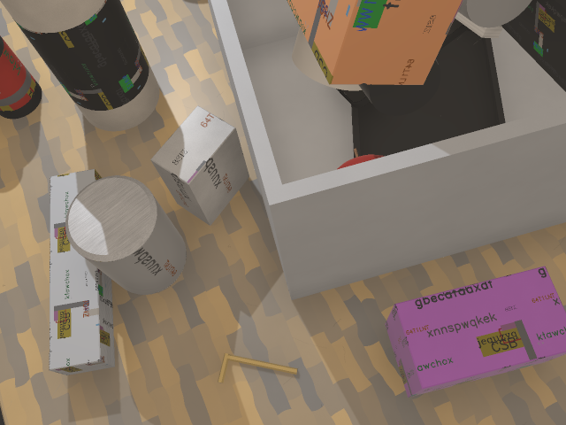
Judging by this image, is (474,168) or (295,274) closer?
(474,168)

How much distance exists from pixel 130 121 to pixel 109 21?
0.13 meters

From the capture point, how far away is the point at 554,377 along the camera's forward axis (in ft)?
1.55

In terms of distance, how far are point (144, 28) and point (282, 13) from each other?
0.566ft

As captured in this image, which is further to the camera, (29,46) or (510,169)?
(29,46)

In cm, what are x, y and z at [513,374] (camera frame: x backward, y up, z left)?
(-47.5, -13.8, -19.7)

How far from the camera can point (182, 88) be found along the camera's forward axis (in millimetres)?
615

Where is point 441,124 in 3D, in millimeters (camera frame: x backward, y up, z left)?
(-567, 90, -162)

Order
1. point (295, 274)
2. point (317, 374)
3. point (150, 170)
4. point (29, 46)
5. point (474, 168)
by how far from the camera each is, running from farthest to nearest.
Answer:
point (29, 46), point (150, 170), point (317, 374), point (295, 274), point (474, 168)

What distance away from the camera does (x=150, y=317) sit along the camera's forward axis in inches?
20.35

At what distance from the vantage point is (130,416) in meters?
0.48

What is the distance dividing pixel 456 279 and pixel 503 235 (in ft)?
0.19

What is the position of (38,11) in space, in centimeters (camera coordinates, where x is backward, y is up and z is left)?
(-43.4, 15.7, 19.1)

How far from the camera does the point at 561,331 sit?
16.19 inches

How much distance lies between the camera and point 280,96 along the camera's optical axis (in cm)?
59.8

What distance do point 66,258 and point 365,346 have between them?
281 millimetres

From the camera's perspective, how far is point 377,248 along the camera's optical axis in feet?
1.44

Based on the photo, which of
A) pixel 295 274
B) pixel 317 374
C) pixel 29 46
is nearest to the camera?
pixel 295 274

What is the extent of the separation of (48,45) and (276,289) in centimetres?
29.1

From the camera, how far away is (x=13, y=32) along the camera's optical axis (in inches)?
26.11

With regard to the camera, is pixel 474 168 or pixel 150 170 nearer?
pixel 474 168

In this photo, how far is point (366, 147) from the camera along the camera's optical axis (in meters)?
0.56

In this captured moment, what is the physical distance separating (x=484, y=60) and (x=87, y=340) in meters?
0.48
